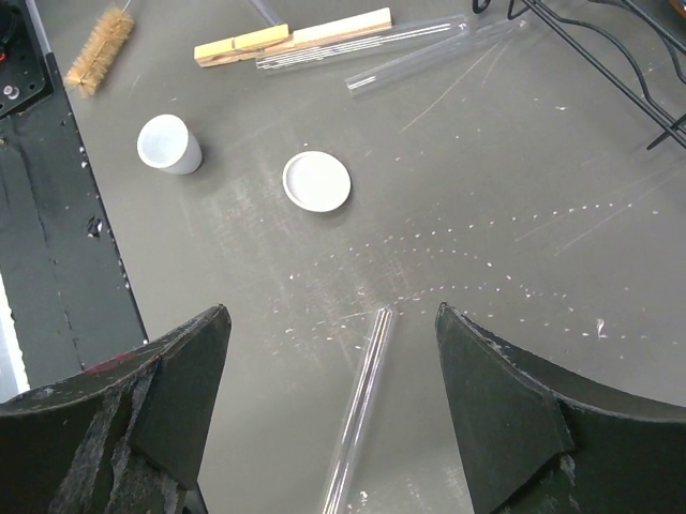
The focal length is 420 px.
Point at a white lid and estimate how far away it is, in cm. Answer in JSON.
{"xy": [316, 180], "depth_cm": 33.0}
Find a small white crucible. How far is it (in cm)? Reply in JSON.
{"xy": [169, 142], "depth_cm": 34.4}
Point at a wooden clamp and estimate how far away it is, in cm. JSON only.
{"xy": [295, 35], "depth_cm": 36.3}
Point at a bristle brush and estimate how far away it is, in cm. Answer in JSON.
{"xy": [102, 48], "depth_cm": 39.8}
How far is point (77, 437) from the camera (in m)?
0.063
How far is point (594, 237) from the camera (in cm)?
28.9
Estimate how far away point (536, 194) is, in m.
0.302
